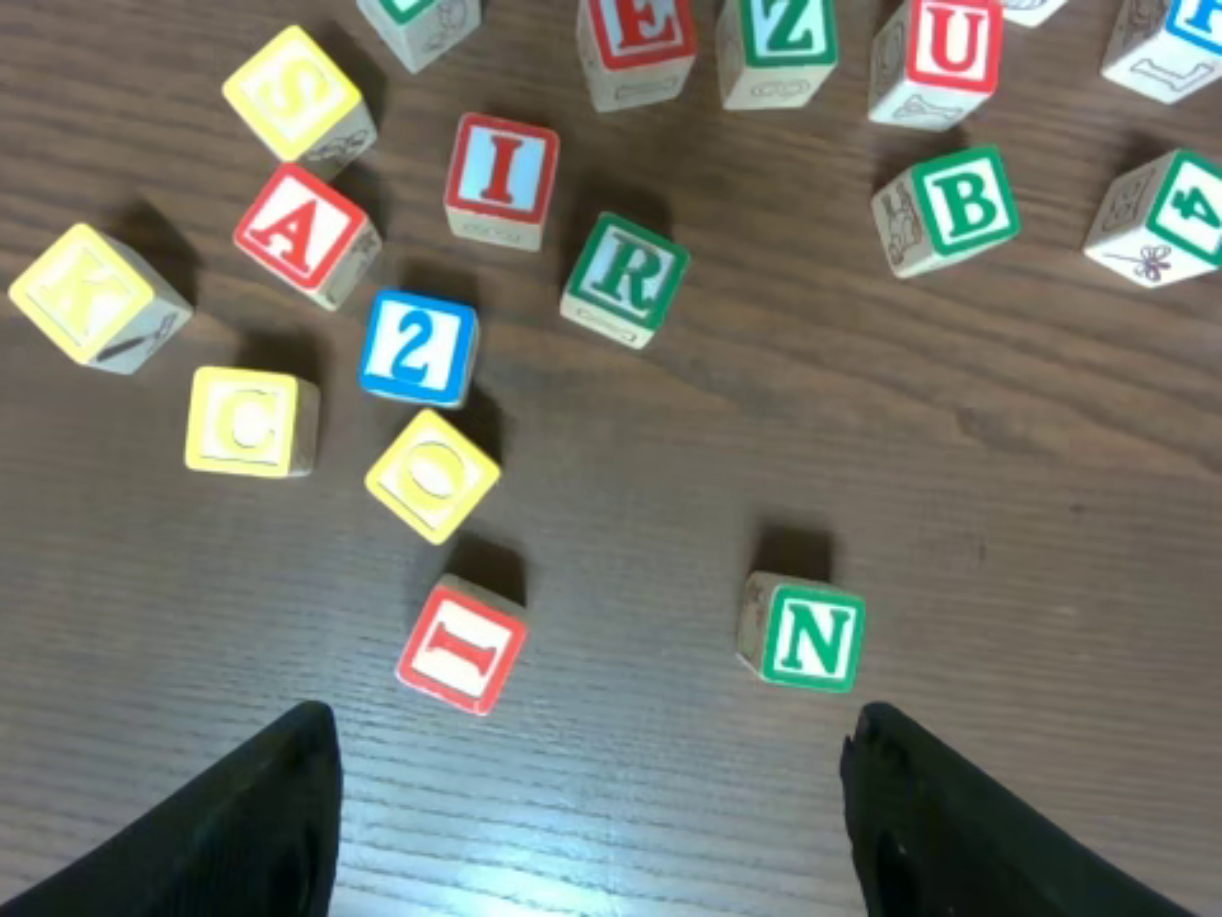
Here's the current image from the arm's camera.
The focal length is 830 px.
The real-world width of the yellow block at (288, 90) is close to 30 mm.
